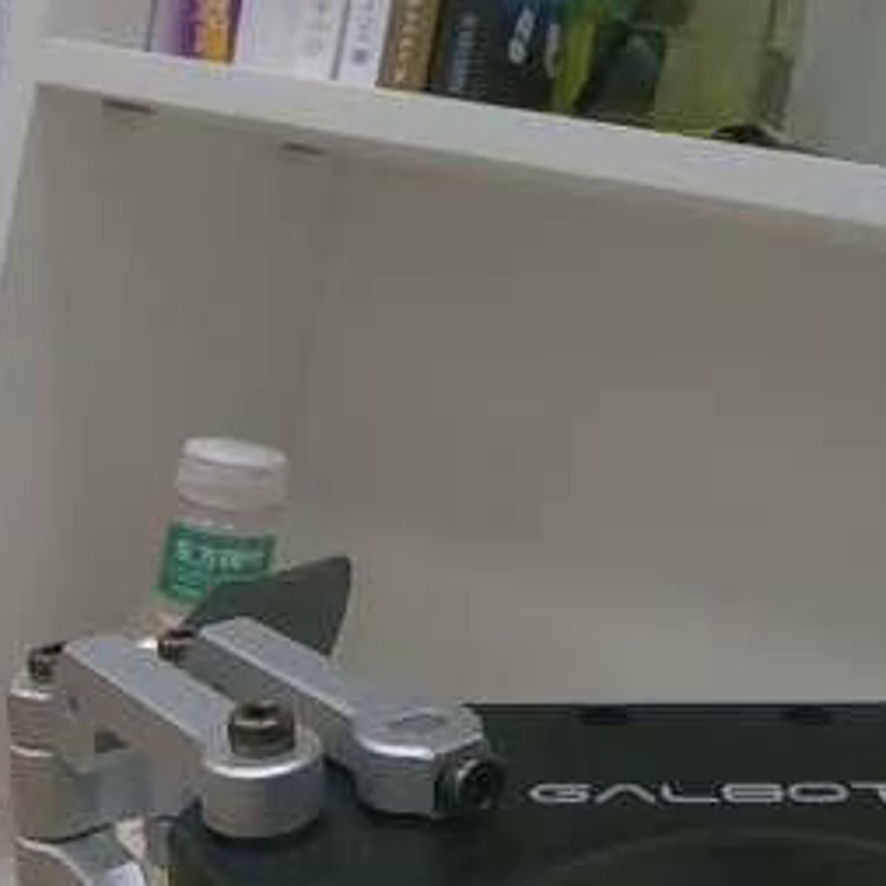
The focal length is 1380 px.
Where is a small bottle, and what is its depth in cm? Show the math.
Pixel: (222, 537)
Endpoints: (169, 530), (271, 556)
Span in the image = √((271 - 169)² + (556 - 530)²) = 105 px
Real span ≈ 3.9 cm
Distance from the camera = focal length × real span / span in the image = 1380 × 3.9 / 105 = 51.3 cm
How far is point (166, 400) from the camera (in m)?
0.639
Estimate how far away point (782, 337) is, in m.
0.670
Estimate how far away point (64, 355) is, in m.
0.566
